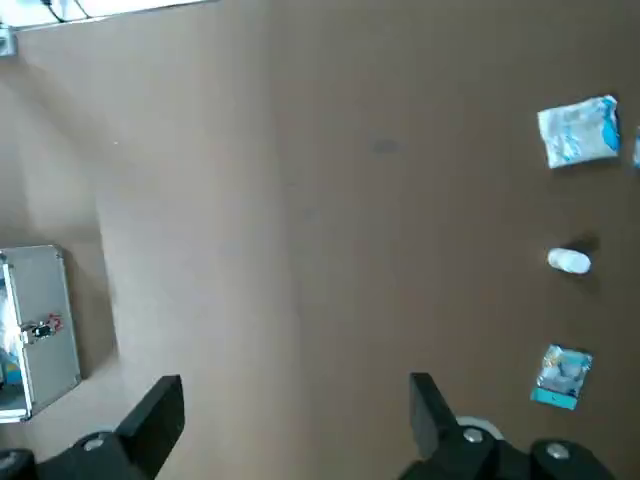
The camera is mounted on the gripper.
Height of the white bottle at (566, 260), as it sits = 0.059 m.
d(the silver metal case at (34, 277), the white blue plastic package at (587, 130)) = 0.879 m.
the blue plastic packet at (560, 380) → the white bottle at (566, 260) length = 0.214 m.
